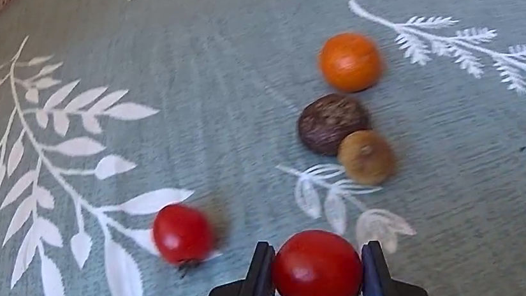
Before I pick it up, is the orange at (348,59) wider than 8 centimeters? No
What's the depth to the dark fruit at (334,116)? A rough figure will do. 21 centimeters
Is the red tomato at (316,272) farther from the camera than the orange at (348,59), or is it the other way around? The orange
